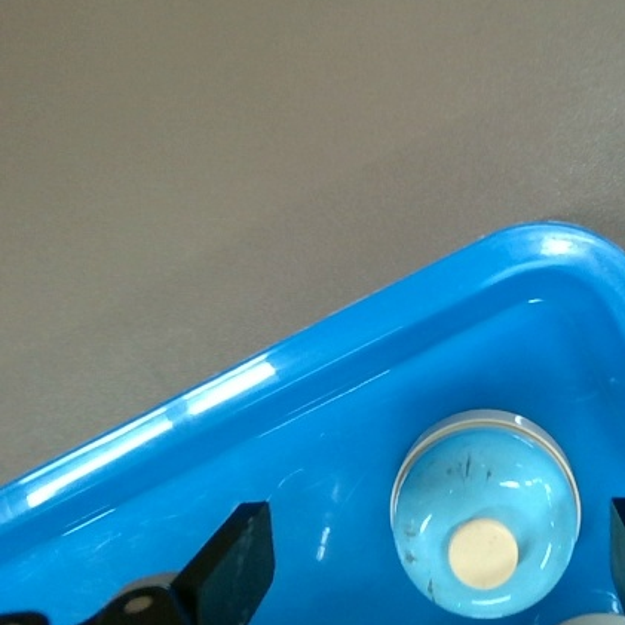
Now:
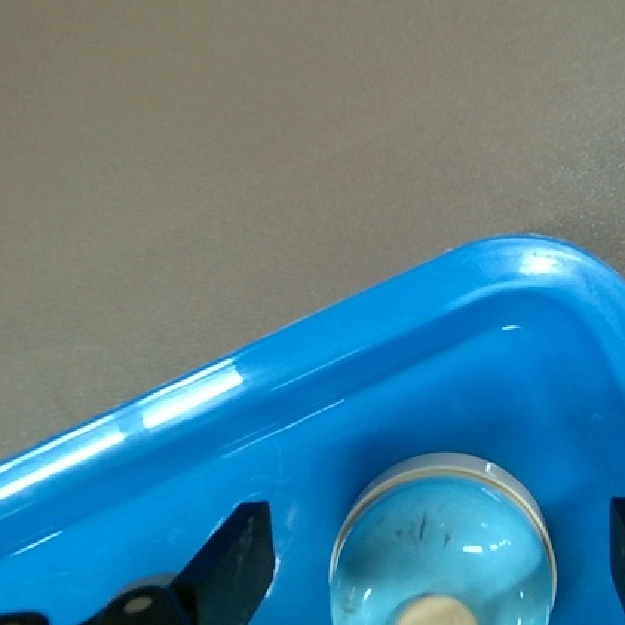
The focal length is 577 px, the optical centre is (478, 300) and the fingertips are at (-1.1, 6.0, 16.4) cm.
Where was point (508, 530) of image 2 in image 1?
[539, 470]
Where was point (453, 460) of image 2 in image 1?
[490, 415]
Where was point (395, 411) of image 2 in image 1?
[438, 376]
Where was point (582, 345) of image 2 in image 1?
[597, 314]
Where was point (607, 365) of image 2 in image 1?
[619, 332]
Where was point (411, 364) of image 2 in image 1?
[451, 335]
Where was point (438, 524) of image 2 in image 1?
[480, 464]
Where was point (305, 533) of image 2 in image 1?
[366, 479]
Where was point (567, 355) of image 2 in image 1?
[585, 325]
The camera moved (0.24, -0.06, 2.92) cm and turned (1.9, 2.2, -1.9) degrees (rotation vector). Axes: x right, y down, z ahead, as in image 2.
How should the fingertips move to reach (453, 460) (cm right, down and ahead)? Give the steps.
Same point in image 1: (490, 415)
Lens distortion: small
Corrected for the turn = (490, 415) rotated by (-1.9, -2.2, 1.9) degrees = (464, 435)
Parallax in y = 435 - 460 = -25 px
Pixels from centre = 435 - 300 = 135 px
Depth = (focal length · move down - pixels from centre · move ahead) / parallax = (577 · (-0.06) - 135 · 2.92) / (-25) = (-34.62 - 394.2) / (-25) = -428.82 / (-25) = 17.2 cm
Right of the camera = (x - centre x) · depth / focal length = (453 - 478) · 17.2 / 577 = -0.7 cm
Down from the camera = (y - centre y) · depth / focal length = (460 - 300) · 17.2 / 577 = 4.8 cm
Offset = (right, down, depth) - fingertips = (-0.7, 4.8, 17.2) - (-1.1, 6.0, 16.4) = (0.4, -1.2, 0.8) cm
Between the fingers? maybe
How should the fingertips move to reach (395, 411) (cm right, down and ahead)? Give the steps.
Same point in image 1: (438, 376)
Lens distortion: small
Corrected for the turn = (438, 376) rotated by (-1.9, -2.2, 1.9) degrees = (413, 394)
Parallax in x = 413 - 395 = 18 px
Pixels from centre = 413 - 478 = -65 px
Depth = (focal length · move right - pixels from centre · move ahead) / parallax = (577 · 0.24 - (-65) · 2.92) / 18 = (138.48 - (-189.8)) / 18 = 328.28 / 18 = 18.2 cm
Right of the camera = (x - centre x) · depth / focal length = (395 - 478) · 18.2 / 577 = -2.6 cm
Down from the camera = (y - centre y) · depth / focal length = (411 - 300) · 18.2 / 577 = 3.5 cm
Offset = (right, down, depth) - fingertips = (-2.6, 3.5, 18.2) - (-1.1, 6.0, 16.4) = (-1.5, -2.5, 1.8) cm
Between the fingers? no
